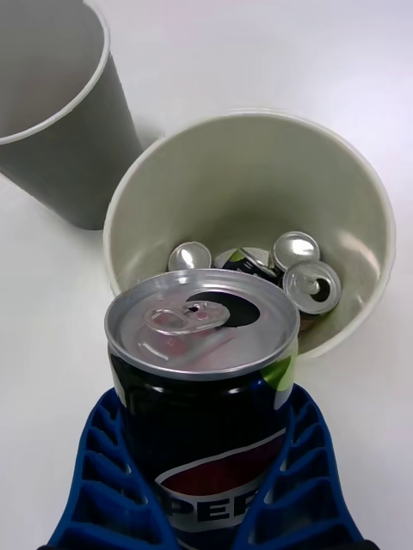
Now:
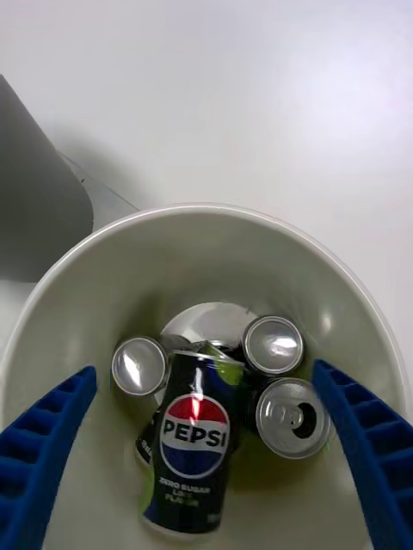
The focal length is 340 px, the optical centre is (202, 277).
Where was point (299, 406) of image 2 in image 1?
[316, 280]
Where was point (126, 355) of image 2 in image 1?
[178, 254]
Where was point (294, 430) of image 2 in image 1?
[312, 296]
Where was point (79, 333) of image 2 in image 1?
[149, 219]
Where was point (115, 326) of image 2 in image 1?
[172, 230]
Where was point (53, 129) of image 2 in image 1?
hidden
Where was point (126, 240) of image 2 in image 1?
[193, 139]
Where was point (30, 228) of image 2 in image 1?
[106, 167]
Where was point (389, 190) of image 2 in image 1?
[396, 163]
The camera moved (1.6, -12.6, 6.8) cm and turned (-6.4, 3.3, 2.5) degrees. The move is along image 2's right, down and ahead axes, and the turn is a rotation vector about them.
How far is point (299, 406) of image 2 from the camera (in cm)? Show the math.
Same point in image 1: (316, 280)
Lens distortion: small
Corrected for the turn = (316, 280) rotated by (6.4, -3.3, -2.5) degrees = (294, 238)
Shift in y = 238 - 406 = -168 px
Pixels from centre = 238 - 277 = -39 px
Depth = (focal length · move down - pixels from centre · move ahead) / shift = (340 · (-12.6) - (-39) · 6.8) / (-168) = (-4284 - (-265.2)) / (-168) = -4018.8 / (-168) = 23.9 cm
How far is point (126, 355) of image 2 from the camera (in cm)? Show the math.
Same point in image 1: (178, 254)
Lens distortion: small
Corrected for the turn = (178, 254) rotated by (6.4, -3.3, -2.5) degrees = (156, 217)
Shift in y = 217 - 355 = -138 px
Pixels from centre = 217 - 277 = -60 px
Depth = (focal length · move down - pixels from centre · move ahead) / shift = (340 · (-12.6) - (-60) · 6.8) / (-138) = (-4284 - (-408)) / (-138) = -3876 / (-138) = 28.1 cm
